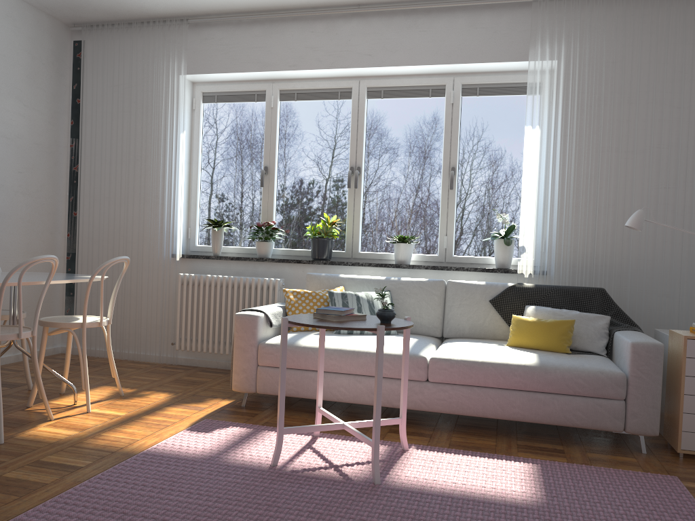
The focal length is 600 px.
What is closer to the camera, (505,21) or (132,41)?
(505,21)

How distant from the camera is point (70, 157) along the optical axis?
5384 mm

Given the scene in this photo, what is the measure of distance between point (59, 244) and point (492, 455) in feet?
13.7

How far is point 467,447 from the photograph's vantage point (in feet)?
10.4

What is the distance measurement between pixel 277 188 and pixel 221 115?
0.83 metres

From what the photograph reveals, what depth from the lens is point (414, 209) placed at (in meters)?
4.84

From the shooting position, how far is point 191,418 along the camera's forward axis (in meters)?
3.50

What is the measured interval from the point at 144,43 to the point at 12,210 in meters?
1.75

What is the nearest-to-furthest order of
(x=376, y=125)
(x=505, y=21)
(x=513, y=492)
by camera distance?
(x=513, y=492) → (x=505, y=21) → (x=376, y=125)

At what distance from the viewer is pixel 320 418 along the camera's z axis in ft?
10.5

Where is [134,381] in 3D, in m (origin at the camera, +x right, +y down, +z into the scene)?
(-1.55, 0.81, 4.38)

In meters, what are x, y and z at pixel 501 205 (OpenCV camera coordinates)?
(1.19, -0.51, 4.66)

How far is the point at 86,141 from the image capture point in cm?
522

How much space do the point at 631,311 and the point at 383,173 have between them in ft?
6.95

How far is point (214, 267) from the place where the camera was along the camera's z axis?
16.5ft

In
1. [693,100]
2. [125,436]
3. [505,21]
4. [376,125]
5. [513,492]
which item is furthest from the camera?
[376,125]

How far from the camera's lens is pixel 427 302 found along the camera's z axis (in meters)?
4.18

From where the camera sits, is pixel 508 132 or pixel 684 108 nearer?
pixel 684 108

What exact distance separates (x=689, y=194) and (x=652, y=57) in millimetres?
961

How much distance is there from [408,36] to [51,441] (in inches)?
143

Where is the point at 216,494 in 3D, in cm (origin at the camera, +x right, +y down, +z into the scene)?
(-52, 89, 239)

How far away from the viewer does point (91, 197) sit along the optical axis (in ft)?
17.1

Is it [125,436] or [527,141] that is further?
[527,141]
